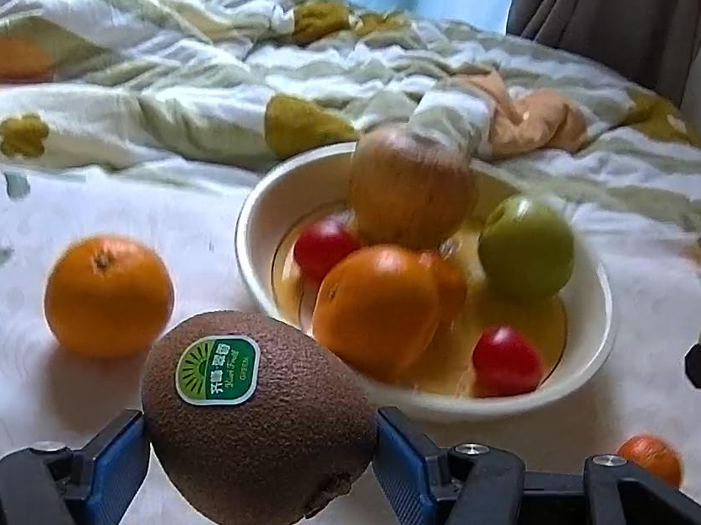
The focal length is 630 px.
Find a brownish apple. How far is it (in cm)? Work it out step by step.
Pixel: (409, 190)
Edges: (349, 179), (474, 194)
Size in pixels = √((474 - 349)² + (194 - 179)²) = 126 px
Physical size ≈ 6.7 cm
Depth = focal length × physical size / size in pixels = 630 × 6.7 / 126 = 33.5 cm
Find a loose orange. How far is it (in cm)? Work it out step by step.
Pixel: (110, 295)
Edges: (44, 297), (174, 297)
Size in pixels = 174 - 44 = 130 px
Physical size ≈ 5.7 cm
Depth = focal length × physical size / size in pixels = 630 × 5.7 / 130 = 27.6 cm
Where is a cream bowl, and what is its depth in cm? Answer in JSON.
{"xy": [595, 316], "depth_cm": 28.9}
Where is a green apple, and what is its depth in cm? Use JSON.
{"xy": [527, 249], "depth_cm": 29.9}
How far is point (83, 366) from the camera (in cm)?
27.8
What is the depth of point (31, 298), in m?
0.307
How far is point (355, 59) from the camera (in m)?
1.003
